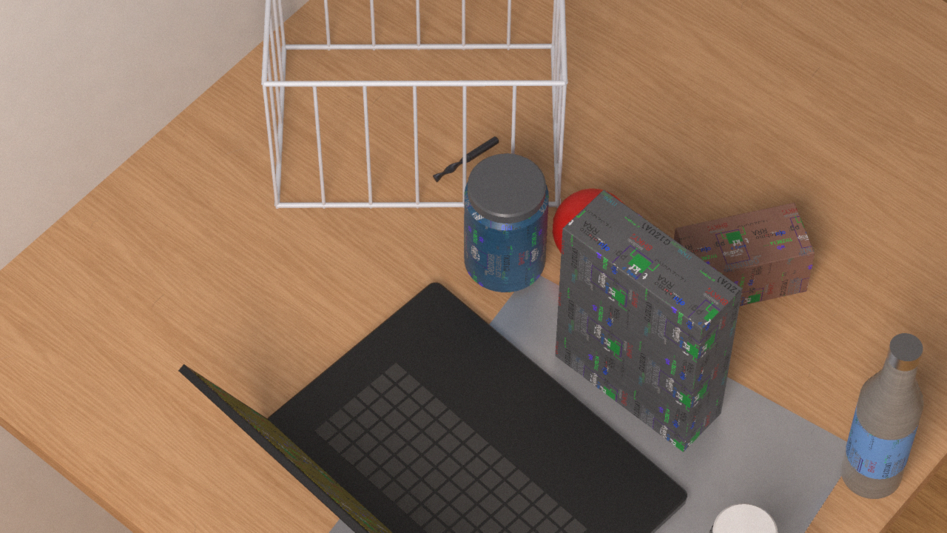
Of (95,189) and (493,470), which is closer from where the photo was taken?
(493,470)

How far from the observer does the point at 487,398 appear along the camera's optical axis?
2492mm

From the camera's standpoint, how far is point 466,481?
8.002ft

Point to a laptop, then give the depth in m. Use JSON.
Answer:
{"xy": [454, 436], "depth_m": 2.468}

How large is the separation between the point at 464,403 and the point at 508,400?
0.142ft

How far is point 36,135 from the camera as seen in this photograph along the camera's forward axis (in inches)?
98.50

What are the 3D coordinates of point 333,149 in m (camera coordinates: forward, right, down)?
(2.679, -0.149, -0.125)

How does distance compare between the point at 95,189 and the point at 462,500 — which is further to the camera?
the point at 95,189

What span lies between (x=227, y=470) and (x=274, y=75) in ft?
1.41

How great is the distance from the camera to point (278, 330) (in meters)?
2.55

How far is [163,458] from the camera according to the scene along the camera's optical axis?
247.0 centimetres

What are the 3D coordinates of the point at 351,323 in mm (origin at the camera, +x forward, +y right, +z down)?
(2557, -124, 58)

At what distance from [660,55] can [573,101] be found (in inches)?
4.53

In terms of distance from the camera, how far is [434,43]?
108.61 inches

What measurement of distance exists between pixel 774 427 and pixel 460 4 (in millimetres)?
623

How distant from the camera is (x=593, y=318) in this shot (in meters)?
2.42

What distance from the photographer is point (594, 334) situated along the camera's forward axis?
244.0 centimetres
